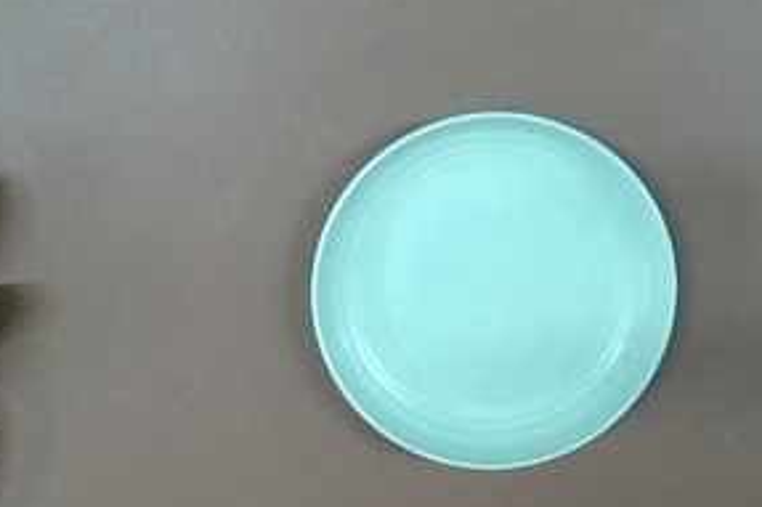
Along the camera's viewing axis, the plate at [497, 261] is 23 in out.
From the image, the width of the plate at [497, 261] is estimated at 8 in.
